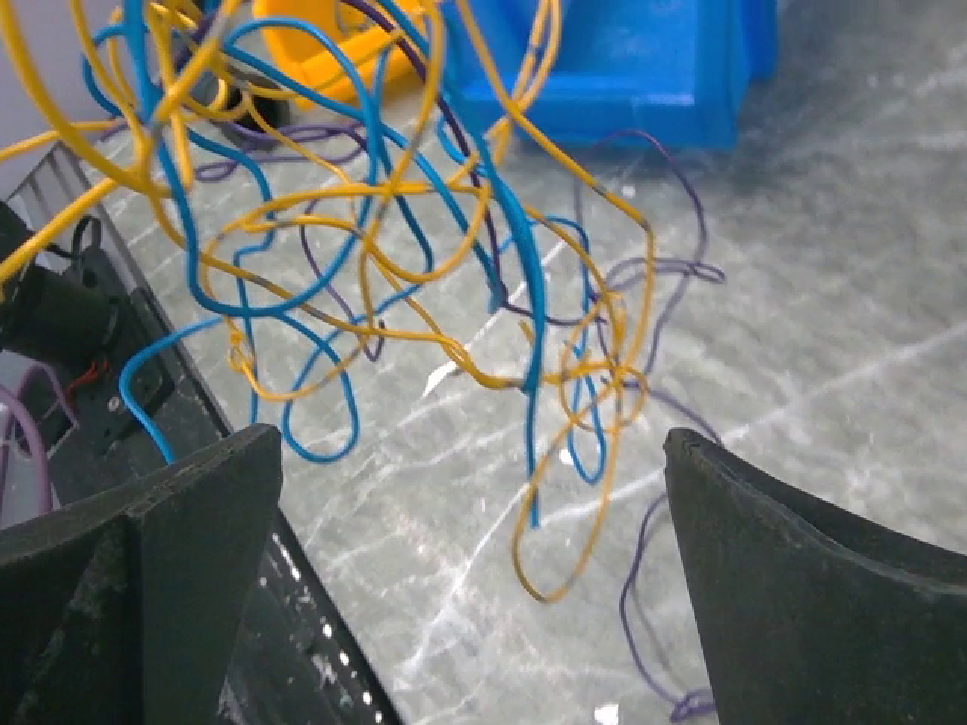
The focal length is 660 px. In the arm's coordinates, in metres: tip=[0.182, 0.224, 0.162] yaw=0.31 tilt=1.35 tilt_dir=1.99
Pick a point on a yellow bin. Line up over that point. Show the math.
Yellow bin: at (298, 56)
Spot straight below the gripper: (641, 550)
Error right in the picture: about -0.189 m
Error up in the picture: about 0.330 m
Picture right, in the arm's axes = (cos(yaw), sin(yaw)) = (cos(0.31), sin(0.31)) = (0.952, 0.305)
Picture up, in the arm's axes = (-sin(yaw), cos(yaw)) = (-0.305, 0.952)
Move = error right * picture right + error up * picture up = -0.189 * (0.952, 0.305) + 0.330 * (-0.305, 0.952) = (-0.281, 0.257) m
Goal = tip + move = (0.182, 0.224) + (-0.281, 0.257) = (-0.099, 0.481) m
Length of the move = sqrt((-0.281)^2 + 0.257^2) = 0.381 m
Lined up already (within 0.02 m)? 0.381 >= 0.02, so no
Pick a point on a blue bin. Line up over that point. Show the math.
Blue bin: at (659, 61)
Spot straight below the gripper: (641, 550)
Error right in the picture: about 0.038 m
Error up in the picture: about 0.260 m
Picture right, in the arm's axes = (cos(yaw), sin(yaw)) = (cos(0.31), sin(0.31)) = (0.952, 0.305)
Picture up, in the arm's axes = (-sin(yaw), cos(yaw)) = (-0.305, 0.952)
Move = error right * picture right + error up * picture up = 0.038 * (0.952, 0.305) + 0.260 * (-0.305, 0.952) = (-0.043, 0.259) m
Goal = tip + move = (0.182, 0.224) + (-0.043, 0.259) = (0.139, 0.483) m
Length of the move = sqrt((-0.043)^2 + 0.259^2) = 0.263 m
Lined up already (within 0.02 m)? 0.263 >= 0.02, so no
